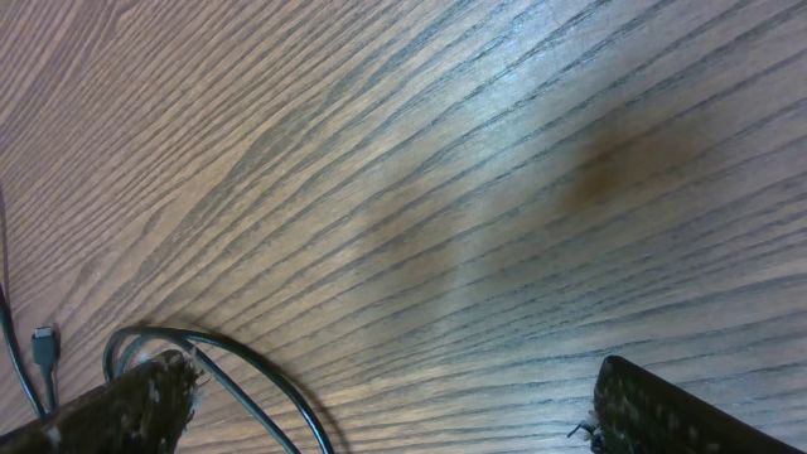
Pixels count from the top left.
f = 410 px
The black plug: left or right of the hand?
Looks like left.
how far forward must the claw go to be level with the black plug
In centimetres, please.
Something like 14.5 cm.
